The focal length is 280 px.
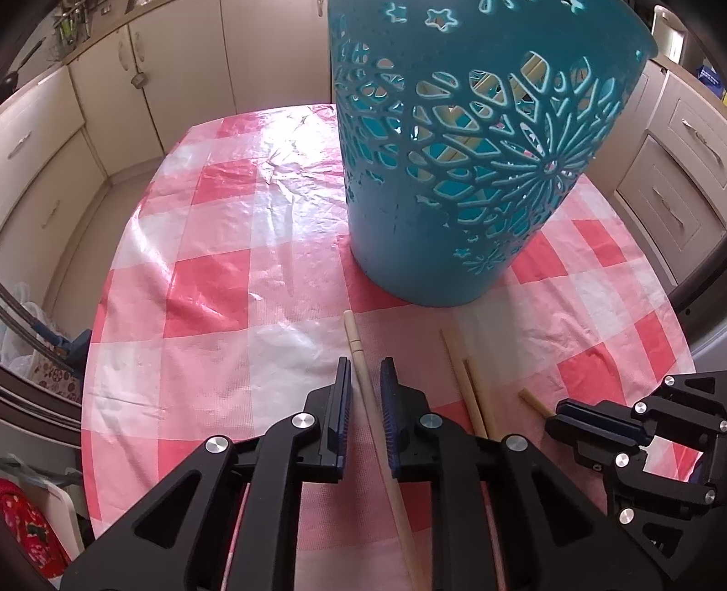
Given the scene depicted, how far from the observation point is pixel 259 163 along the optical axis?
0.696 feet

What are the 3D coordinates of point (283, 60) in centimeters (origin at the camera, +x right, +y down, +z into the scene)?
(-27.4, -81.4, 69.1)

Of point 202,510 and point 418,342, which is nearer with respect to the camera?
point 202,510

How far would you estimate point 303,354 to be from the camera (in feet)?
0.432

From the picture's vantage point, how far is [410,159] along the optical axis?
78 mm

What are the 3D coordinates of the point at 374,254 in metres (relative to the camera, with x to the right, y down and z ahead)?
(0.005, -0.020, 0.135)

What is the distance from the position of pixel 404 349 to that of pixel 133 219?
233mm

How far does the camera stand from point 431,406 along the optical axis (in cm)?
12.1

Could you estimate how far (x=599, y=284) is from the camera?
0.166 m

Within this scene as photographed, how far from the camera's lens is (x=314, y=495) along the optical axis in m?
0.096

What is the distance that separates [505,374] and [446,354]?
35 mm

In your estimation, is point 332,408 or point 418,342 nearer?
point 332,408

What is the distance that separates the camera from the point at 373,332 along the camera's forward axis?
140 millimetres

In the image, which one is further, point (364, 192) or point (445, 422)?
point (364, 192)

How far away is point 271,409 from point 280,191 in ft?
0.502

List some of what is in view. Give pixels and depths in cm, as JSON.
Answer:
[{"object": "tall teal basket", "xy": [455, 181], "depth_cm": 7.7}]

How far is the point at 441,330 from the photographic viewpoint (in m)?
0.143

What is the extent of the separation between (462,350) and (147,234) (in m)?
0.228
